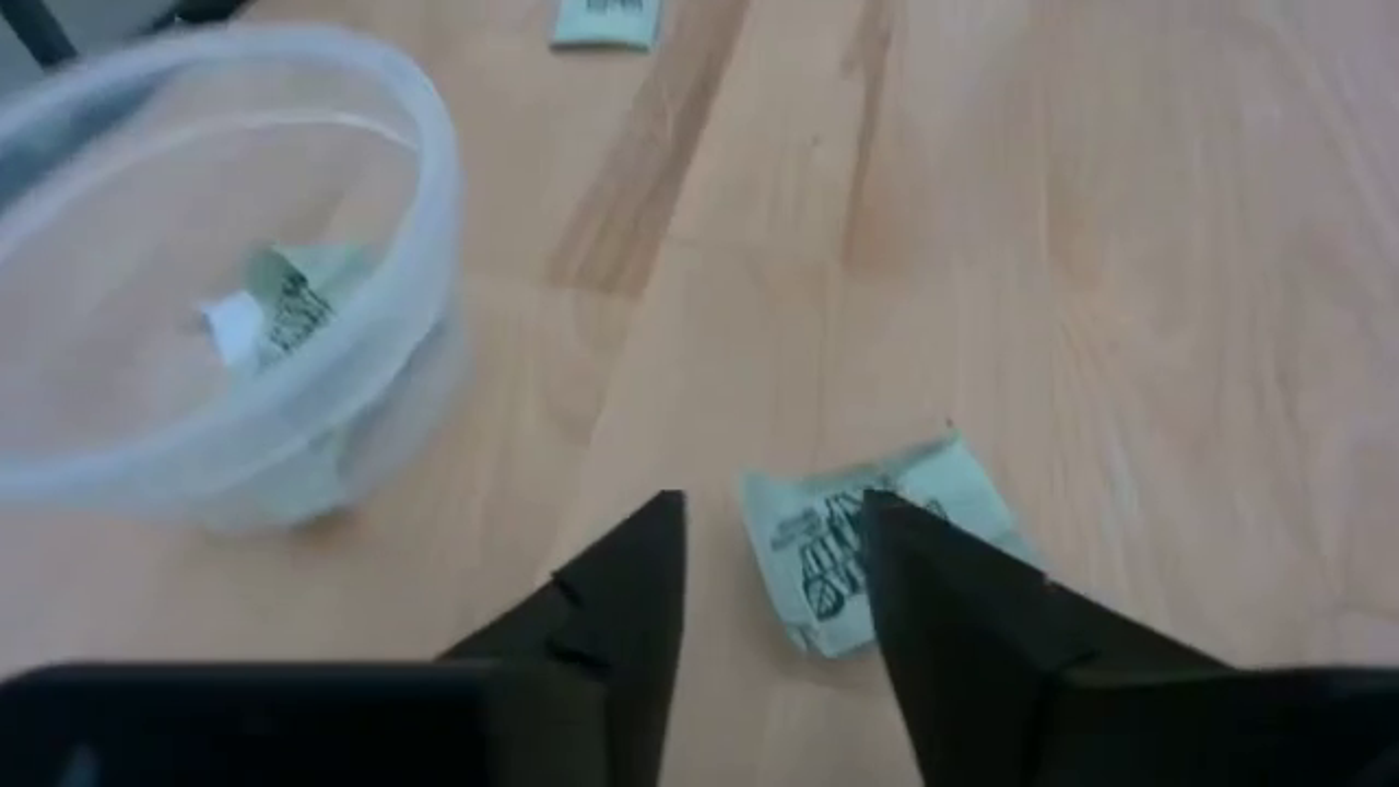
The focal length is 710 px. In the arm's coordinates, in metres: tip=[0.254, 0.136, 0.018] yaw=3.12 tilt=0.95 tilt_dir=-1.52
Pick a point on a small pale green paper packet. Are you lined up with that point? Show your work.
Small pale green paper packet: pixel (595, 31)
Going straight down, the gripper lands at: (774, 572)
Offset right in the image: about -0.049 m
Offset up in the image: about 0.182 m
Image right, in the arm's axes = (cos(yaw), sin(yaw)) = (cos(3.12), sin(3.12)) = (-1.000, 0.022)
Image up, in the arm's axes = (-sin(yaw), cos(yaw)) = (-0.022, -1.000)
Move = offset right * image right + offset up * image up = -0.049 * (-1.000, 0.022) + 0.182 * (-0.022, -1.000) = (0.045, -0.183) m
Goal = tip + move = (0.254, 0.136) + (0.045, -0.183) = (0.299, -0.047) m
Length of the move = sqrt(0.045^2 + (-0.183)^2) = 0.188 m
Lined up (within 0.02 m)? 0.188 >= 0.02, so no
